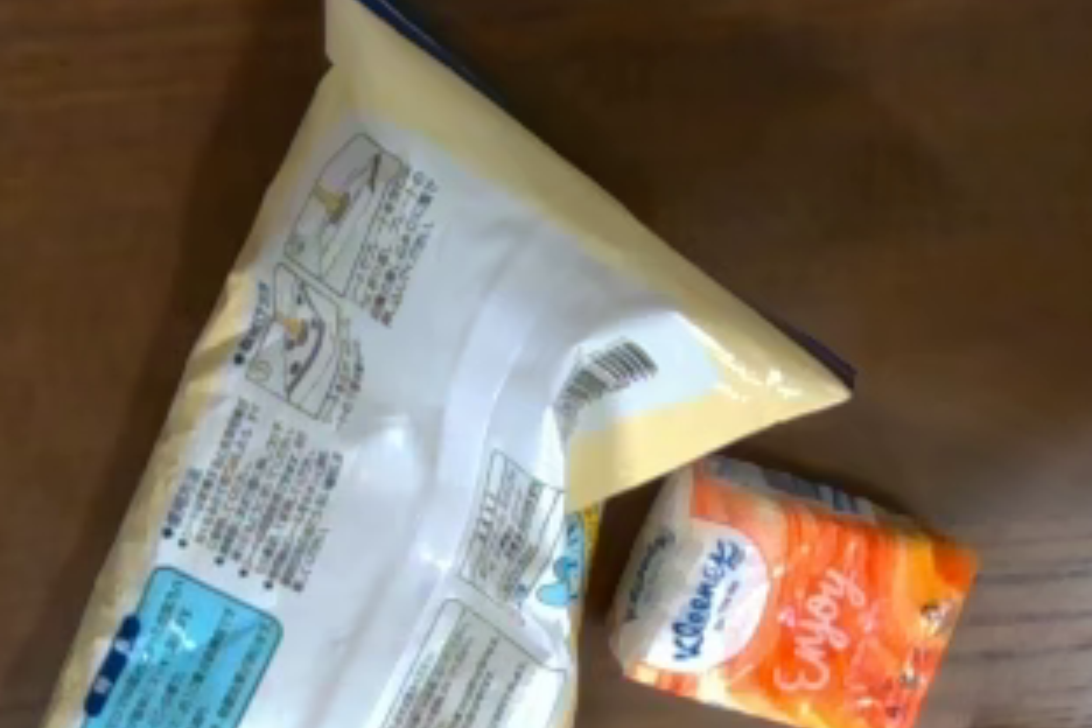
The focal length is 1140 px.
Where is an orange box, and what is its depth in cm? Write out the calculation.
Position in the image: (792, 596)
Edges: (636, 552), (941, 654)
Span in the image = √((941 - 636)² + (654 - 552)²) = 322 px
Actual span ≈ 7.7 cm
Distance = focal length × actual span / span in the image = 1140 × 7.7 / 322 = 27.3 cm
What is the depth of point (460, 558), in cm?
25.2
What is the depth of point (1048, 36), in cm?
26.4
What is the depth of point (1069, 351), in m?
0.28
